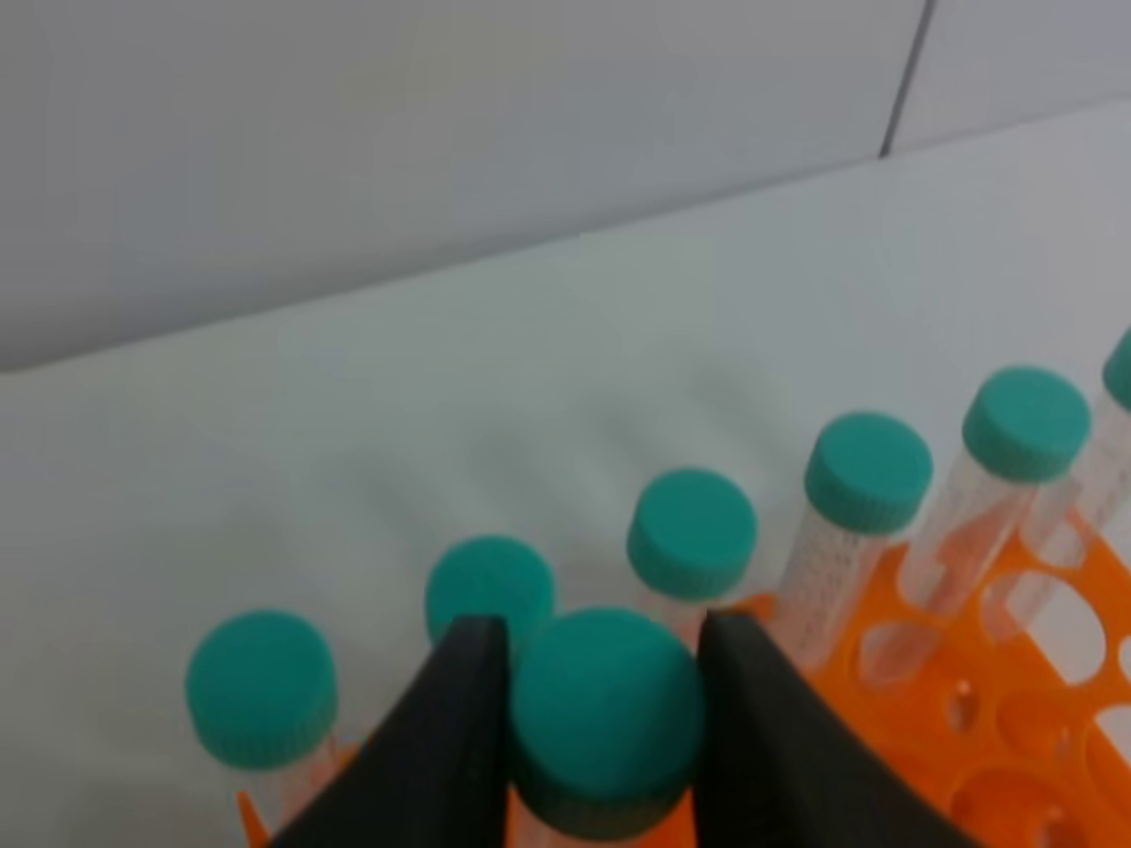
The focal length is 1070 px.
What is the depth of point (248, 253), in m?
0.367
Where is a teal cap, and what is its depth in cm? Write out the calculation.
Position in the image: (260, 688)
Edges: (261, 612), (261, 769)
Apparent size = 769 - 612 = 157 px
Actual size ~ 2.3 cm
Depth = focal length * actual size / apparent size = 1070 * 2.3 / 157 = 15.7 cm
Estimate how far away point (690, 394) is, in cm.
35.9
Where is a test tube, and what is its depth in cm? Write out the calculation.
Position in the image: (693, 534)
Edges: (635, 512), (737, 581)
Apparent size = sqrt((737 - 635)**2 + (581 - 512)**2) = 123 px
Actual size ~ 2.1 cm
Depth = focal length * actual size / apparent size = 1070 * 2.1 / 123 = 18.3 cm
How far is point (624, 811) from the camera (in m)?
0.101
